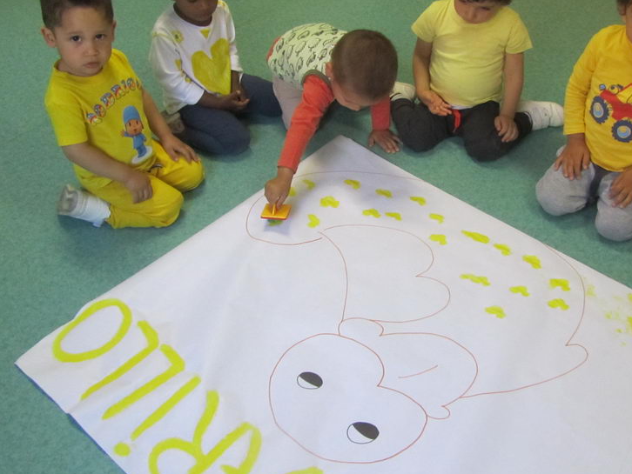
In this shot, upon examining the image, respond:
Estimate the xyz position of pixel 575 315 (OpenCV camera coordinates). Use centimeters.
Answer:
(45, 14, 114)

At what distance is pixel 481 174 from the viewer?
1.46 m

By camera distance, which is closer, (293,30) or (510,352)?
(510,352)

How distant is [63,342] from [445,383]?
63 centimetres

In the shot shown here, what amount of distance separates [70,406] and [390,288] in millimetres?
553

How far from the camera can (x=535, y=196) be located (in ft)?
4.58

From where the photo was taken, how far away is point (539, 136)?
156 centimetres

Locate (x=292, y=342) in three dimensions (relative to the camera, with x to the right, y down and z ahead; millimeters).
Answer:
(-37, 174, 1114)

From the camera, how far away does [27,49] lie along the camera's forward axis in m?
1.89

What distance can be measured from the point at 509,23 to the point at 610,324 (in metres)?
0.67

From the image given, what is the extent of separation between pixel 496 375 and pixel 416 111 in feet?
2.29

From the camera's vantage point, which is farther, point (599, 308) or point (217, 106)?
point (217, 106)

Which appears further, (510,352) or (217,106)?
(217,106)

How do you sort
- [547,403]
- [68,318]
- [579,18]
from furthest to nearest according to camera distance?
[579,18]
[68,318]
[547,403]

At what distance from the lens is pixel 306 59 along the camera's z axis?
56.5 inches

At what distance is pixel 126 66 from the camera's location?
1.29 metres

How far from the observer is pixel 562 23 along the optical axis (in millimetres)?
1944

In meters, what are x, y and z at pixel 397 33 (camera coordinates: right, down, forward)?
(0.24, -0.59, 1.90)

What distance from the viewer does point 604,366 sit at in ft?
3.48

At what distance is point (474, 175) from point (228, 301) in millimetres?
632

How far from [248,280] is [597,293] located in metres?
0.63

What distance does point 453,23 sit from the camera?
1.41 meters

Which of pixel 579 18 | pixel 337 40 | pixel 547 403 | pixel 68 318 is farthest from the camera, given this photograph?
pixel 579 18
